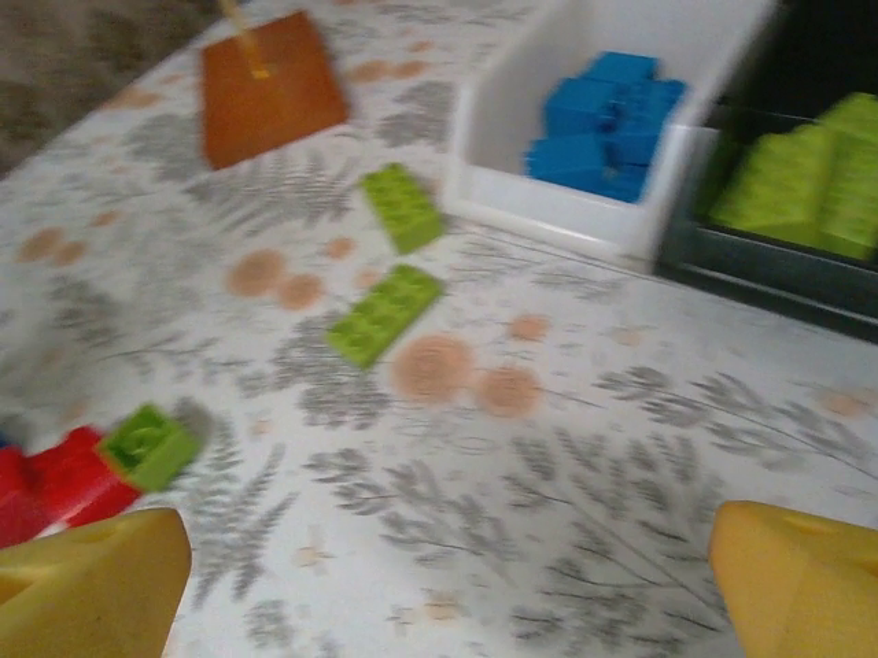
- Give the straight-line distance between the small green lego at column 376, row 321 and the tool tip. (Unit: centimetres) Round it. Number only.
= 20
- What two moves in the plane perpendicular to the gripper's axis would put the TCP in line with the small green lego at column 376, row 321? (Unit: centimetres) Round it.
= 3 to the left; 5 down
